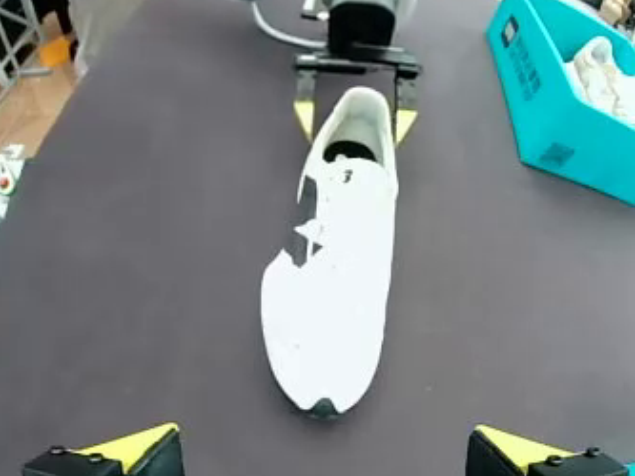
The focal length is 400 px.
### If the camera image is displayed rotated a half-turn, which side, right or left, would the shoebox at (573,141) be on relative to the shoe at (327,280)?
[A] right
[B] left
[B]

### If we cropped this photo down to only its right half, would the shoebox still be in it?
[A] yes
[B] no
[A]

